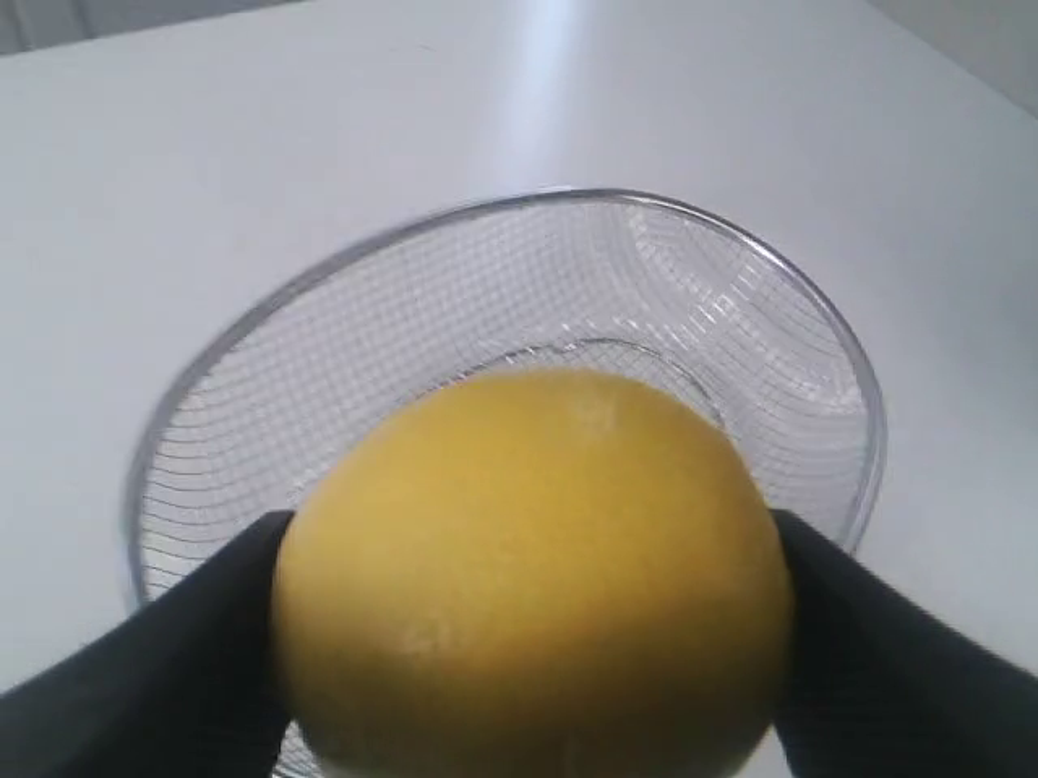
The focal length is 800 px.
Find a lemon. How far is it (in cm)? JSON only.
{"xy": [531, 584], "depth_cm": 8.1}
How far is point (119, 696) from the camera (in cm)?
7.1
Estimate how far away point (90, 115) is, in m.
0.467
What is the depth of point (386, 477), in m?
0.092
